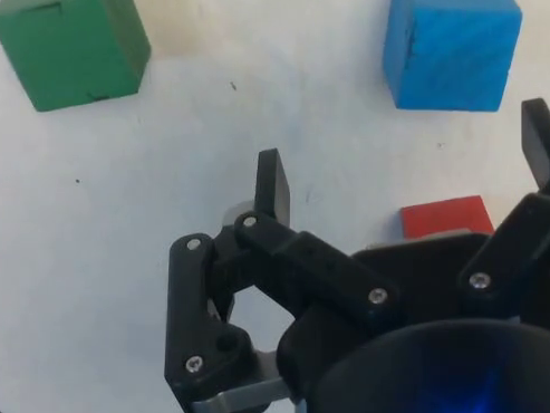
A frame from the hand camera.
distance camera the blue block at (451, 39) Answer: ~301 millimetres.
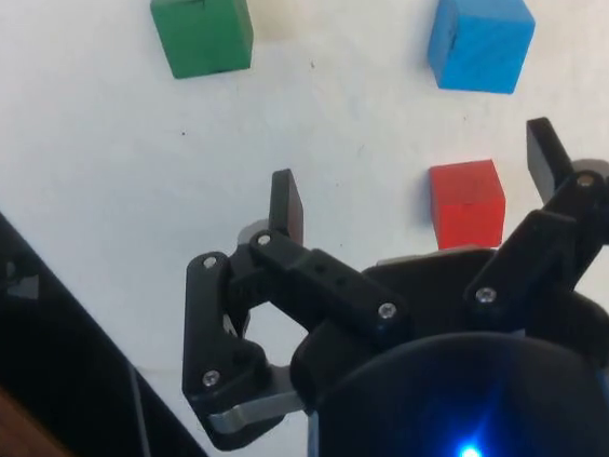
distance camera the red block at (464, 202) Answer: ~493 millimetres.
